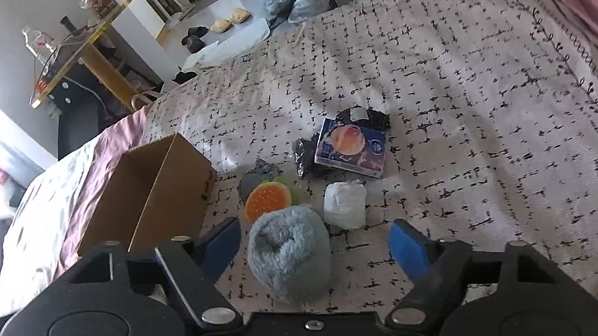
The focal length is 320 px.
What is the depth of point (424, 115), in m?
0.363
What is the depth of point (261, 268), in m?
0.263
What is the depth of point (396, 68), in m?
0.436
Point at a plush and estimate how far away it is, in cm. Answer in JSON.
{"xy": [290, 251], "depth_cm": 25.9}
